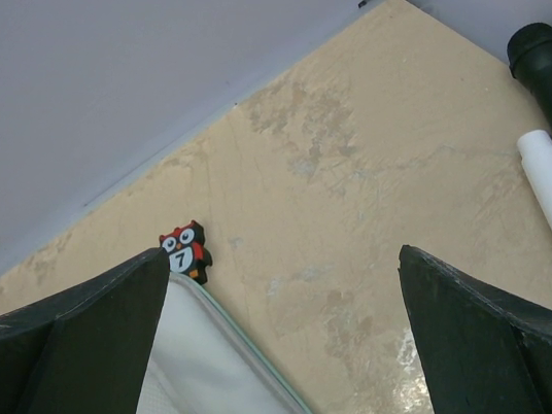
### Given 20 centimetres, is the point at (209, 361) nearer the camera than that? Answer yes or no.
No.

### What's the depth to the point at (403, 196)? Give it in centimetres.
Approximately 38.3 centimetres.

### How far is the point at (478, 247) from me, looking through this camera? Give it in centimetres.
Approximately 33.6 centimetres.

### depth from camera for the point at (351, 136)
Give it in centimetres.
Approximately 43.8 centimetres.

### Who's farther from the camera here, the point at (286, 381) or the point at (223, 213)?
The point at (223, 213).

### how far away is the point at (269, 198) from the camera in this shot
Give it in centimetres.
Approximately 44.3 centimetres.

### Checking: how far is the point at (478, 247) from the point at (351, 136)? Give it in centimetres.
Approximately 17.5 centimetres.

### What's the 3D distance the point at (286, 381) to the point at (209, 361)? Give it in centimetres.
Approximately 6.9 centimetres.

